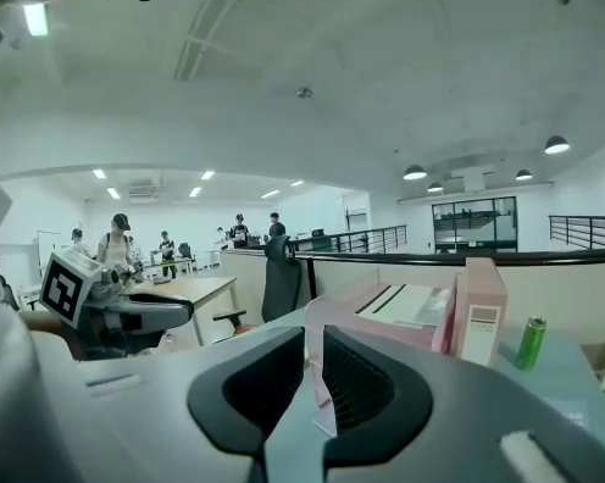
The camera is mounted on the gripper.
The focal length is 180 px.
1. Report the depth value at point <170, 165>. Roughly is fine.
202 cm.
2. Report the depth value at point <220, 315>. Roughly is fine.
123 cm.
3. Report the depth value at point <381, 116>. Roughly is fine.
316 cm.
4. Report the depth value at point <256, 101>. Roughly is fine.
253 cm.
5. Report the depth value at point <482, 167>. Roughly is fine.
389 cm.
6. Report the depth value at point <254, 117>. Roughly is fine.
257 cm.
